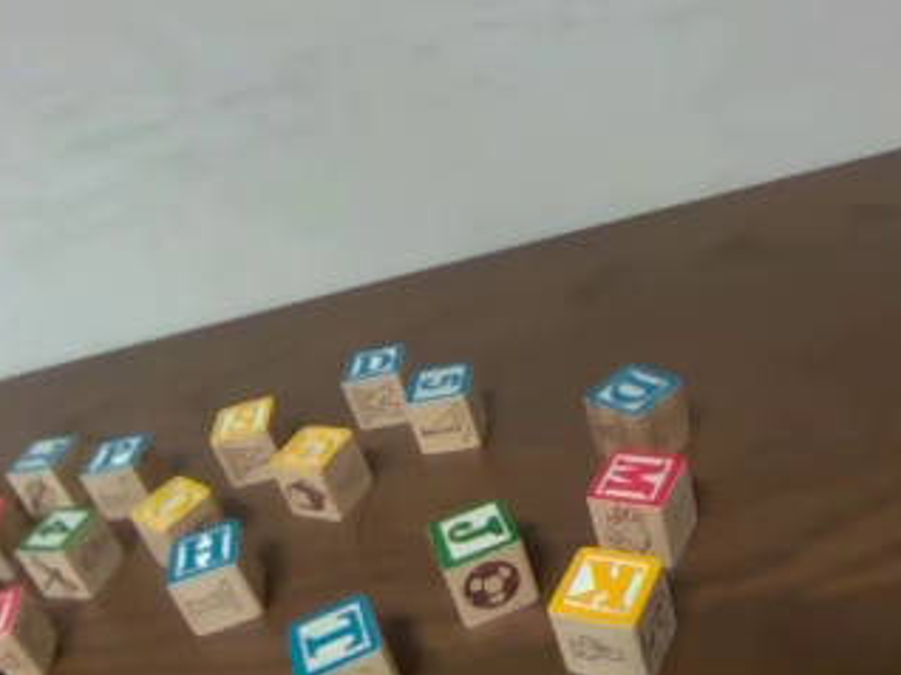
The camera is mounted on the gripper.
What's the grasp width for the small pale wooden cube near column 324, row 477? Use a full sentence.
The small pale wooden cube near column 324, row 477 is approximately 3.8 cm in width.
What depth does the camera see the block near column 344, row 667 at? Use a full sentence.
The block near column 344, row 667 lies at roughly 30.1 cm from the camera.
